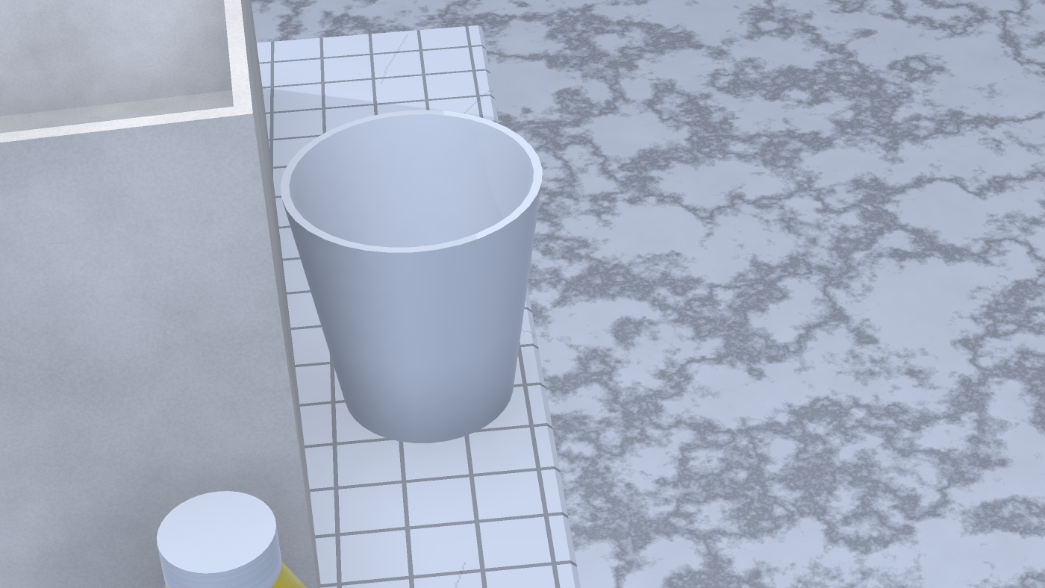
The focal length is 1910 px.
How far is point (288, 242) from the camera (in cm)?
79.3
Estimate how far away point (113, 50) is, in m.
0.869
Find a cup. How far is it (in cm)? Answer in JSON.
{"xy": [419, 304], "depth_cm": 63.8}
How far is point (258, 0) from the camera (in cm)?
276.7
